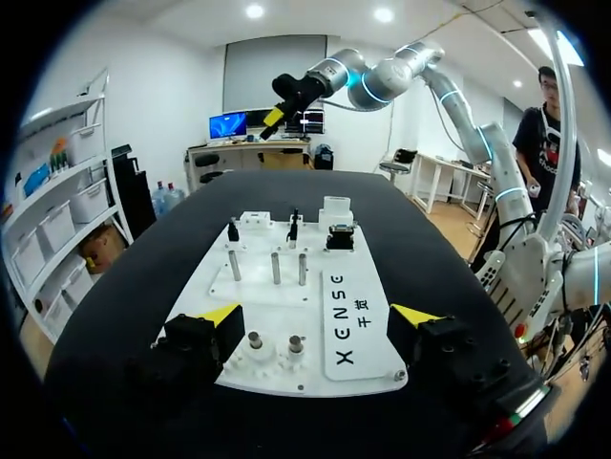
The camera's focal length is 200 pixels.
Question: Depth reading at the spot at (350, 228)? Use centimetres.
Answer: 27.9 centimeters.

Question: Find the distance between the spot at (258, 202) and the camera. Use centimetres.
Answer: 48.6 centimeters.

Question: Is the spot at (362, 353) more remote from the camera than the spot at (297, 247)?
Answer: Nope.

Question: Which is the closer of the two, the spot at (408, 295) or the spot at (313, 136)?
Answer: The spot at (408, 295).

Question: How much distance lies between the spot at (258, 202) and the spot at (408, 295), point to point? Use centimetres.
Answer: 39.9 centimeters.

